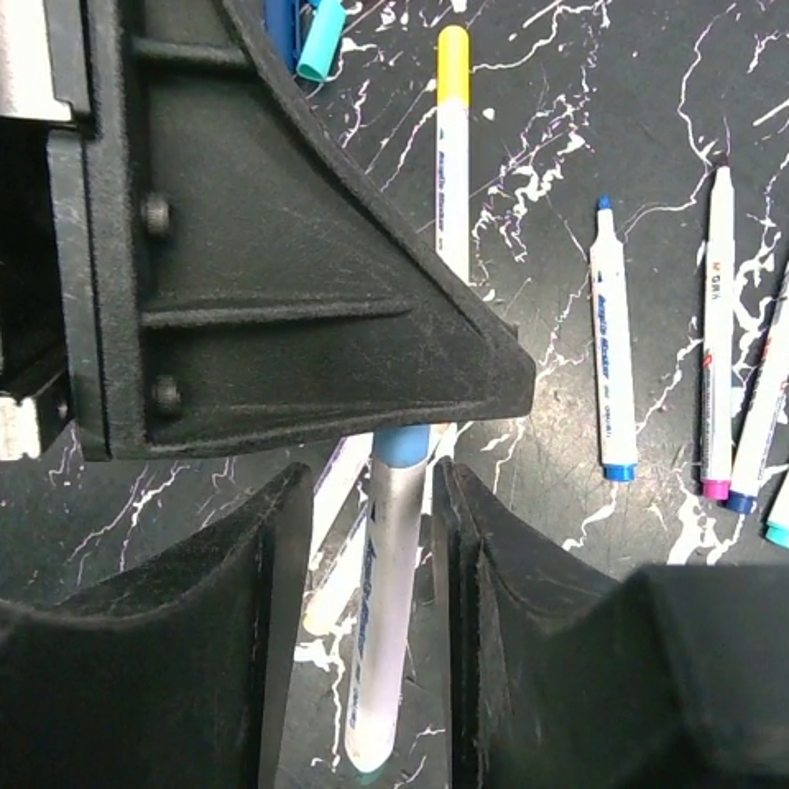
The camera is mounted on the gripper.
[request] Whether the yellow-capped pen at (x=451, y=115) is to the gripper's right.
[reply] yes
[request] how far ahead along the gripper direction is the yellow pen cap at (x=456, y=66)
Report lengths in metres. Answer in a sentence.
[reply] The remaining forward travel before the fingers are even with the yellow pen cap at (x=456, y=66) is 0.183 metres.
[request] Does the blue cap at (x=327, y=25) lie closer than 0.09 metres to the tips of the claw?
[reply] no
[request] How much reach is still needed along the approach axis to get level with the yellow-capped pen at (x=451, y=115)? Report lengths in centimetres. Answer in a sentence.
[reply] The axial distance from the jaws to the yellow-capped pen at (x=451, y=115) is 16.6 centimetres.
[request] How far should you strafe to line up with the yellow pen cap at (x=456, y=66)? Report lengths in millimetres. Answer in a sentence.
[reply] The off-center distance of the yellow pen cap at (x=456, y=66) from the gripper centerline is 31 millimetres right.
